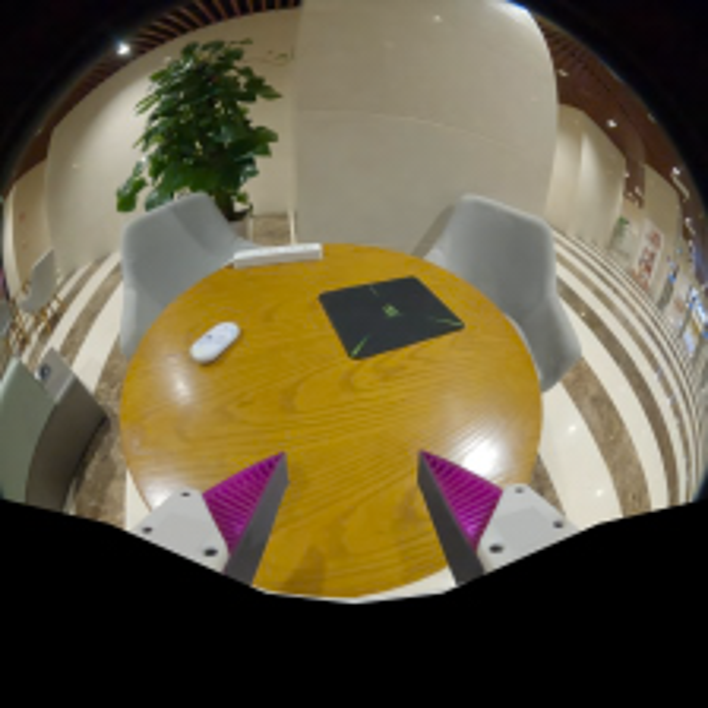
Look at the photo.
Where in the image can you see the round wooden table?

(x=317, y=428)

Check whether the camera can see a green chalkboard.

no

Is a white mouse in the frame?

yes

